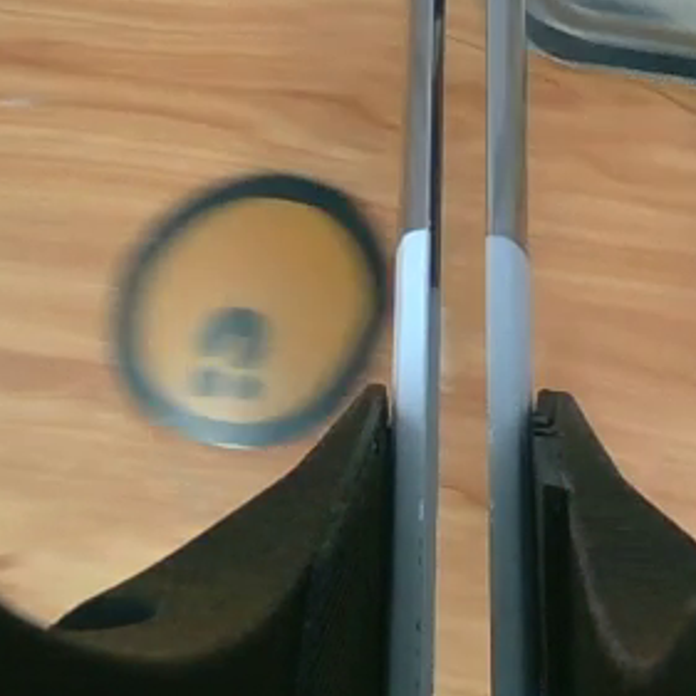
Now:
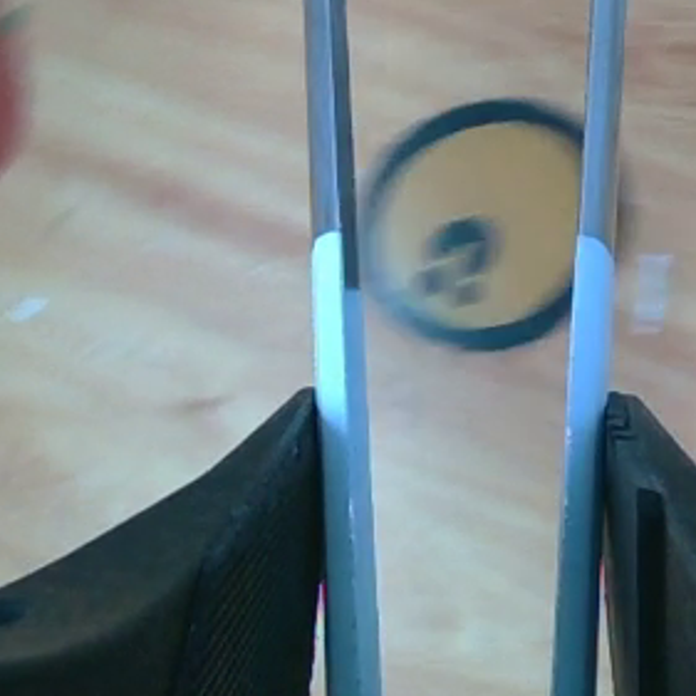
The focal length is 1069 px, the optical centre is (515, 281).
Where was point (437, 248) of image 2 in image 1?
[204, 346]
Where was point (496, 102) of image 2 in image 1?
[238, 181]
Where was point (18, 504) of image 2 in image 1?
out of view
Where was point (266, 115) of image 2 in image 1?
out of view
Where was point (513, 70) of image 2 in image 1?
[252, 143]
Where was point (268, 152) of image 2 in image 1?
[2, 283]
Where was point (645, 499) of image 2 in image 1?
on the gripper
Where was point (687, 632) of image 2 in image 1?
on the gripper
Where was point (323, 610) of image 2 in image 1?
on the gripper
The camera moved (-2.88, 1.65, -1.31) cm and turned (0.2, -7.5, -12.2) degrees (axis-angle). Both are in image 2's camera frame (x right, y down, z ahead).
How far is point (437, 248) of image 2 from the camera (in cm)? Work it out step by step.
Match in image 1: (204, 346)
Lens distortion: small
Without the rotation = (204, 346) rotated by (-0.2, 7.5, 12.2) degrees = (343, 297)
Shift in x = 343 − 437 = -94 px
Pixels from centre = 343 − 515 = -172 px
Depth = (focal length × move right − pixels from centre × move ahead) ÷ shift = (1069 × (-2.88) − (-172) × (-1.31)) ÷ (-94) = (-3078.72 − 225.32) ÷ (-94) = -3304.04 ÷ (-94) = 35.1 cm
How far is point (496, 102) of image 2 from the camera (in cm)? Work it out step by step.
Match in image 1: (238, 181)
Lens distortion: small
Without the rotation = (238, 181) rotated by (-0.2, 7.5, 12.2) degrees = (408, 147)
Shift in x = 408 − 496 = -88 px
Pixels from centre = 408 − 515 = -107 px
Depth = (focal length × move right − pixels from centre × move ahead) ÷ shift = (1069 × (-2.88) − (-107) × (-1.31)) ÷ (-88) = (-3078.72 − 140.17) ÷ (-88) = -3218.89 ÷ (-88) = 36.6 cm
